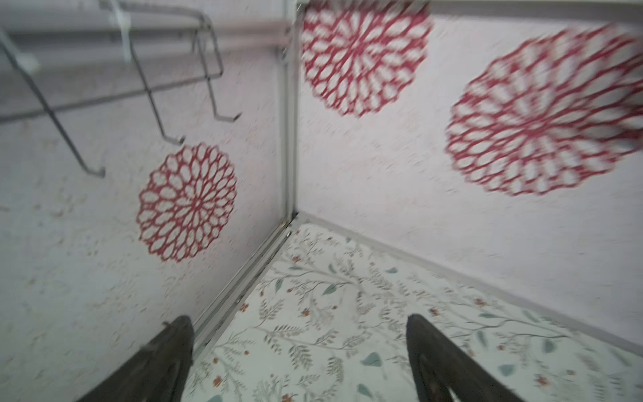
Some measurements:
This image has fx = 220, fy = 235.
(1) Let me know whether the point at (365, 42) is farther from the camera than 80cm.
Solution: no
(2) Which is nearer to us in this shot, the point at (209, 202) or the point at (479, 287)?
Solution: It looks like the point at (209, 202) is nearer.
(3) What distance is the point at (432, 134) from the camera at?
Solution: Roughly 35.9cm.
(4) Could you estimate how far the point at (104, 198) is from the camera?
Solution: Depth: 22.1cm.
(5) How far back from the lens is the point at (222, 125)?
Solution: Estimated at 32.2cm.
